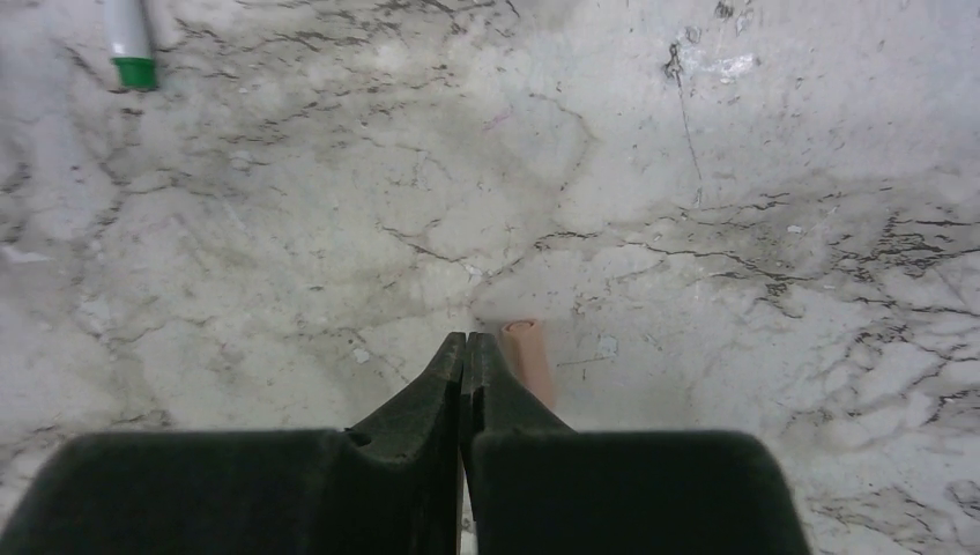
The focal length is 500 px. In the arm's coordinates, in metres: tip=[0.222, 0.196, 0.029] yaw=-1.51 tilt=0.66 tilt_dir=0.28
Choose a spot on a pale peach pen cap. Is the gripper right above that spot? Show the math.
Pale peach pen cap: pixel (528, 359)
Spot straight below the gripper: (479, 326)
Gap right in the image ≈ 0.017 m
Gap up in the image ≈ -0.008 m
Image right, in the arm's axes = (cos(yaw), sin(yaw)) = (cos(-1.51), sin(-1.51)) = (0.061, -0.998)
Image up, in the arm's axes = (-sin(yaw), cos(yaw)) = (0.998, 0.061)
Move = gap right × image right + gap up × image up = 0.017 × (0.061, -0.998) + (-0.008) × (0.998, 0.061) = (-0.007, -0.017) m
Goal = tip + move = (0.222, 0.196) + (-0.007, -0.017) = (0.215, 0.179) m
Length of the move = √((-0.007)² + (-0.017)²) = 0.018 m
Lined up (within 0.02 m)? 0.018 < 0.02, so yes
